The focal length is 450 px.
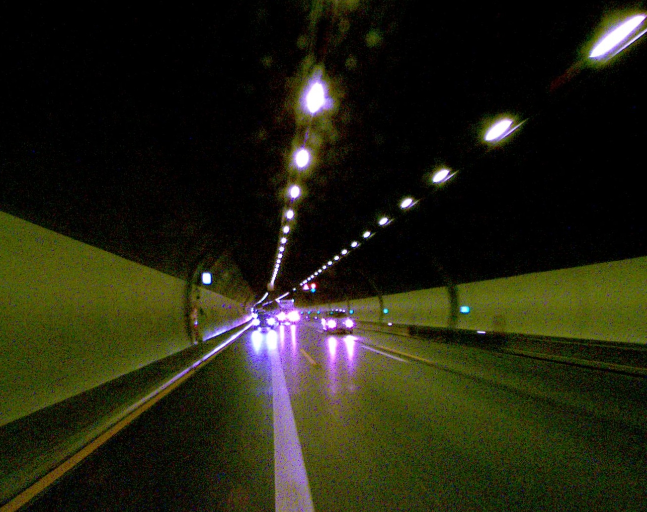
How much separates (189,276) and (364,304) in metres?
43.7

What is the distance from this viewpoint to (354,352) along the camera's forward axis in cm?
1673

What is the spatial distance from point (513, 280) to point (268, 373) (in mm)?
17453

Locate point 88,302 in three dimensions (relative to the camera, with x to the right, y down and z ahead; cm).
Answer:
(-517, 100, 925)

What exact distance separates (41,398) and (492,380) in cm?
869

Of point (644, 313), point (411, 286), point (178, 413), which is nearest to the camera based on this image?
point (178, 413)

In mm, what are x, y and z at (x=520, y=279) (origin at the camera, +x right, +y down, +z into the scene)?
(9775, 1378, 24603)

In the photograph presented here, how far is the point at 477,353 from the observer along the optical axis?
15.4 meters

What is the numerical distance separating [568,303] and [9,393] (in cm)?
2137

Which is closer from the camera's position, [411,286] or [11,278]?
[11,278]

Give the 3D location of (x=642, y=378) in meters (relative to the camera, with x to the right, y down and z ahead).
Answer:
(6.34, 2.55, 9.79)

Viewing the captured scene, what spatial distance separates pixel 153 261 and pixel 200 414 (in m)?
7.86

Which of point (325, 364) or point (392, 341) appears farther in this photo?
point (392, 341)

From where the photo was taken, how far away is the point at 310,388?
9233mm

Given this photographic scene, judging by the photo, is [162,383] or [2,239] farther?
[162,383]

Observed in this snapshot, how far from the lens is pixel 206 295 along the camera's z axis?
26266mm

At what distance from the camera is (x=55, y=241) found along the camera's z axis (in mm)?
7572

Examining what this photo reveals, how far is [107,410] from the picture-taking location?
275 inches

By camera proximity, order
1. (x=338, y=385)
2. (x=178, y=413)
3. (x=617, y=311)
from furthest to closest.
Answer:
(x=617, y=311), (x=338, y=385), (x=178, y=413)

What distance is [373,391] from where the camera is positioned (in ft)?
28.6

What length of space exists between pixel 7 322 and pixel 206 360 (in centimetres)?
952

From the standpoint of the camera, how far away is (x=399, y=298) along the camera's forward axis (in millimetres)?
45796

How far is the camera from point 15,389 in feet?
19.5
